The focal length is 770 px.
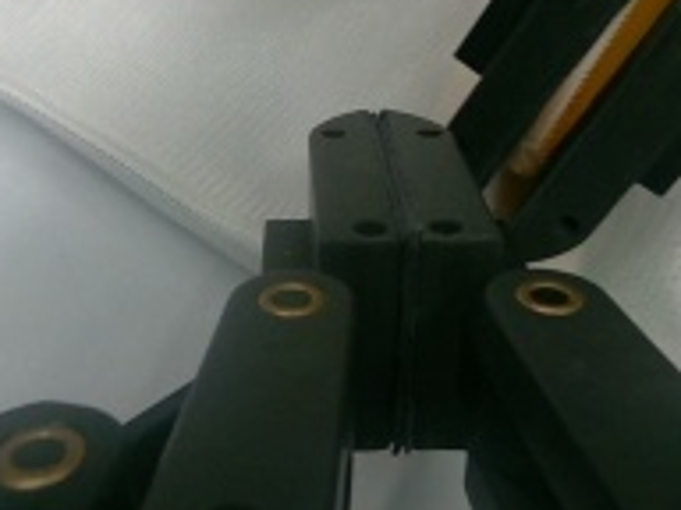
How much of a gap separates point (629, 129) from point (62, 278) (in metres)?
0.08

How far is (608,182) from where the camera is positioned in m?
0.10

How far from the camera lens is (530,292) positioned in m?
0.06

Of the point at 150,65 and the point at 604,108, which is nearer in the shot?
the point at 604,108

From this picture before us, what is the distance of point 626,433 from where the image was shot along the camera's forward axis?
48 mm

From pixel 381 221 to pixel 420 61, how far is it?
0.255ft

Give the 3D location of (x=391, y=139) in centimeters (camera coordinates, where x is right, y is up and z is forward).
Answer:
(0.6, 1.3, 8.5)

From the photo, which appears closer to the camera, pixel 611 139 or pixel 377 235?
pixel 377 235

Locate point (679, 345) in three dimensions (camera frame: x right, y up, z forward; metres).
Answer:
(0.052, -0.014, 0.119)

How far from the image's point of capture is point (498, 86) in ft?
0.31

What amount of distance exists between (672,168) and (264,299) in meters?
0.07

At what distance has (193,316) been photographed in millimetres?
112

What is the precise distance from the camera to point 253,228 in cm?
11.8

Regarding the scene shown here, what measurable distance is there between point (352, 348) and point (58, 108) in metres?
0.09

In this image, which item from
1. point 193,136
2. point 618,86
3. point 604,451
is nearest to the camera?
point 604,451

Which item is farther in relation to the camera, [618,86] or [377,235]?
[618,86]

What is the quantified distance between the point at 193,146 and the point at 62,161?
0.81 inches

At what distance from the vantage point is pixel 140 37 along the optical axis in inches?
5.20

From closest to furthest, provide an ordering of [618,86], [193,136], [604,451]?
[604,451] → [618,86] → [193,136]

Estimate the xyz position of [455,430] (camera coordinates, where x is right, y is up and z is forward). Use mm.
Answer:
(11, -16, 73)

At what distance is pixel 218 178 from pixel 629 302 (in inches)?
2.65

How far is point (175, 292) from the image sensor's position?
0.372 feet

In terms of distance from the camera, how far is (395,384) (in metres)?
0.07
